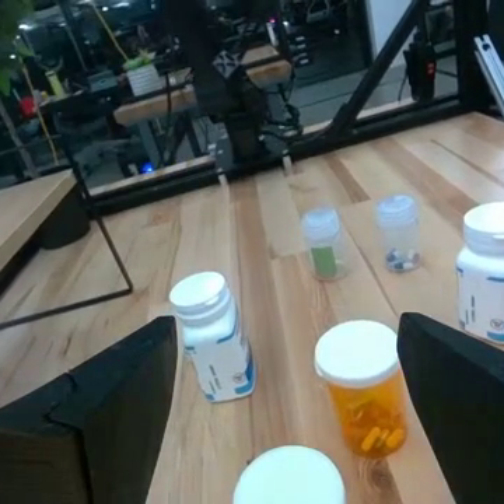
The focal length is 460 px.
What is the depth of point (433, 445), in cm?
9.0
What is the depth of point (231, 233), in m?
0.563
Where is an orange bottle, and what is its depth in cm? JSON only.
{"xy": [357, 359], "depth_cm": 22.9}
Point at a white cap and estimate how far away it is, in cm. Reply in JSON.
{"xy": [291, 476], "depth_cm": 18.2}
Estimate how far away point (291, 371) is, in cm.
32.9
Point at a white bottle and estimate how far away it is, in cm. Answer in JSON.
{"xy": [217, 347], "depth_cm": 29.6}
